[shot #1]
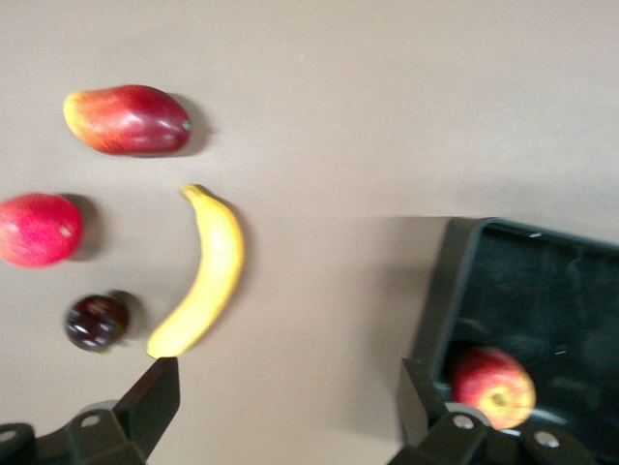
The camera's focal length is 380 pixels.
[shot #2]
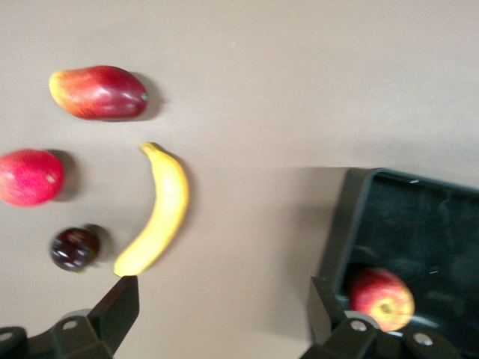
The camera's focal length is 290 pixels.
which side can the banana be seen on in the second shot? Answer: left
